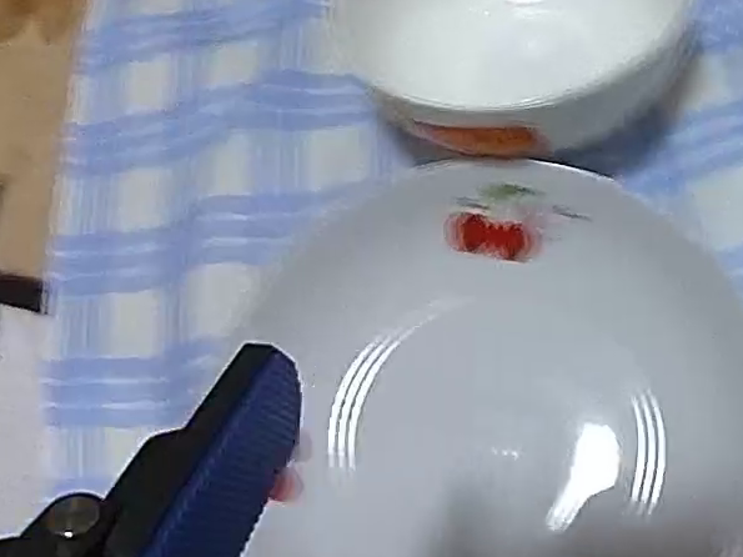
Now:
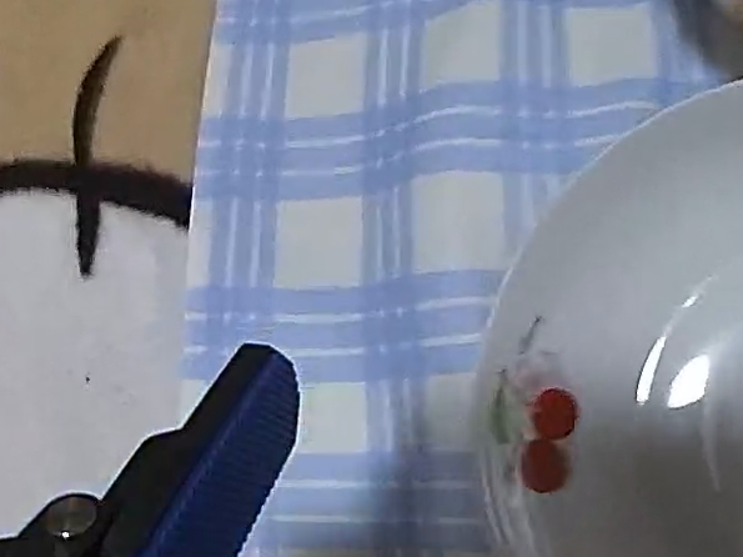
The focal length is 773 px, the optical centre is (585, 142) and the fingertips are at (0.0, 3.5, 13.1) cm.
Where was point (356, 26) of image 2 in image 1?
[157, 158]
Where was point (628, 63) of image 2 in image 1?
[348, 169]
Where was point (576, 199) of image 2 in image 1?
[283, 281]
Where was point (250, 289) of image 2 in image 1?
[87, 360]
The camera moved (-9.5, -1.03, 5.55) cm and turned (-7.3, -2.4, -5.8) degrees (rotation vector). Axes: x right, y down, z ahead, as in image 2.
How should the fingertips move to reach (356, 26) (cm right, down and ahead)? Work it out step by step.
Match in image 1: (157, 158)
Lens distortion: too large to triangulate
Depth by eye ~ 25.2 cm
Right of the camera ~ -7.8 cm
Down from the camera ~ -3.9 cm
Offset = (right, down, depth) - fingertips = (-7.8, -3.9, 25.2) - (0.0, 3.5, 13.1) = (-7.8, -7.4, 12.1) cm
Is that point where the fingertips would close? no
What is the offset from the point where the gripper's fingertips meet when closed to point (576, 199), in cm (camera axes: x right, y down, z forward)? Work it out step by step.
Match in image 1: (283, 281)
Lens distortion: too large to triangulate
Depth by eye ~ 19.9 cm
Right of the camera = (x - centre x) * depth / focal length = (576 - 585) * 19.9 / 773 = -0.2 cm
Down from the camera = (y - centre y) * depth / focal length = (199 - 142) * 19.9 / 773 = 1.5 cm
Offset = (right, down, depth) - fingertips = (-0.2, 1.5, 19.9) - (0.0, 3.5, 13.1) = (-0.2, -2.0, 6.8) cm
Is that point where the fingertips would close? no
